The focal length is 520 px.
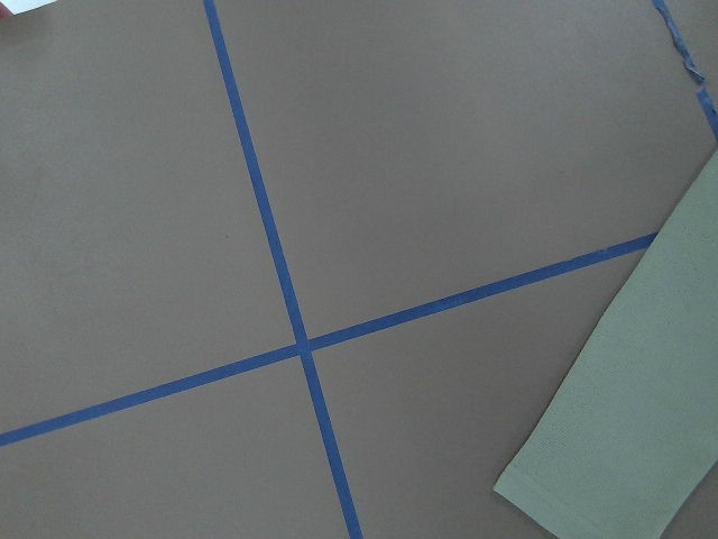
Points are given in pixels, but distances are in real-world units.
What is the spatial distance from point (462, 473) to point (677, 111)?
1.191 ft

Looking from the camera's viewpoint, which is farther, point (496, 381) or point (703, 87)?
point (703, 87)

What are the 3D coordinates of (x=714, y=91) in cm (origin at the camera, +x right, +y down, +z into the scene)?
(31.5, -16.1, 46.0)

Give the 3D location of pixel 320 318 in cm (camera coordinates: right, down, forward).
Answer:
(-3.3, 3.9, 44.2)

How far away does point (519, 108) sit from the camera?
1.530 feet

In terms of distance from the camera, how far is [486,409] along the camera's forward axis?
1.384 feet

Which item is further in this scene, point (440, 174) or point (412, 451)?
point (440, 174)

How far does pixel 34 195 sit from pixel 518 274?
0.44 m

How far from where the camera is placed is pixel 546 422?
41.6 centimetres

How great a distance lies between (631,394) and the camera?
16.44 inches

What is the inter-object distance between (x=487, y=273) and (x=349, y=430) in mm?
174

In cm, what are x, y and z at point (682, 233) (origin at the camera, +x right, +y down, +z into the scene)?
(27.2, -3.3, 43.8)

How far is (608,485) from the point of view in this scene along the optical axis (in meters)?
0.41

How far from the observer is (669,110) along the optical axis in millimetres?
459

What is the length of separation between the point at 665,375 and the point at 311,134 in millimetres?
361

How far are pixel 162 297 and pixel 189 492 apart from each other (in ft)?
0.54

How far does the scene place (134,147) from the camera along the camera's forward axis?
0.48m

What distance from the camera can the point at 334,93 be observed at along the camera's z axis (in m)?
0.48

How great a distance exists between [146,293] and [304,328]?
0.14 meters

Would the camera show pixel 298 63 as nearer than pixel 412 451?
No

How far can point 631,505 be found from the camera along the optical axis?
0.40 metres
